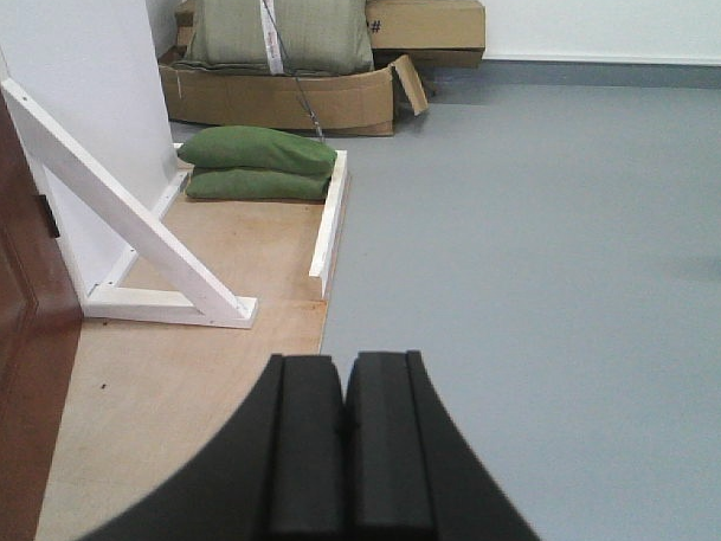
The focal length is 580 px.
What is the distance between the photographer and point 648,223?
178.5 cm

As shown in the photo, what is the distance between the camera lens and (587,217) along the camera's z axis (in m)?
1.808

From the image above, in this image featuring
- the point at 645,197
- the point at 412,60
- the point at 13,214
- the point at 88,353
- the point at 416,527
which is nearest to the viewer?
the point at 416,527

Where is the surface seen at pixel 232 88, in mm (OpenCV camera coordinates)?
(-472, -674, 2135)

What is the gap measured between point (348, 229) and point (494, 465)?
84.2 cm

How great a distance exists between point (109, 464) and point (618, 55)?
2486 mm

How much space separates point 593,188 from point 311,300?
105.5 centimetres

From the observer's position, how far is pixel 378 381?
12.3 centimetres

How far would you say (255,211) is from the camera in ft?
5.912

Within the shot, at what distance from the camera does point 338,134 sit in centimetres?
225.9

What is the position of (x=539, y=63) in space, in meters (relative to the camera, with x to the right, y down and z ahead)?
(0.784, -0.912, 2.583)

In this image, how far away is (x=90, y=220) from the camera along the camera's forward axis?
4.600 feet

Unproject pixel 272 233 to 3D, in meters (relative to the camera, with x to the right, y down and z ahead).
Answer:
(-0.257, -0.107, 1.710)

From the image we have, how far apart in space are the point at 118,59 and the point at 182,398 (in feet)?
2.907

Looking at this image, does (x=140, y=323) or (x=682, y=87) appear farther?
(x=682, y=87)

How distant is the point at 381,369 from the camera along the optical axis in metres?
0.139

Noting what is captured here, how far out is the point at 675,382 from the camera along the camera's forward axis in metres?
1.306

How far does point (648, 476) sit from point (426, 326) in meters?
0.539

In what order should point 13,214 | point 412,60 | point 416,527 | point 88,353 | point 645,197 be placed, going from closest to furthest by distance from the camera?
point 416,527 → point 13,214 → point 88,353 → point 645,197 → point 412,60

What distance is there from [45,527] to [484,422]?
82.7 centimetres

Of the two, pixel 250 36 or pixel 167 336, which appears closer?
pixel 167 336

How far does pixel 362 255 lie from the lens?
1.657m

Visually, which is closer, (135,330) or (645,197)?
(135,330)
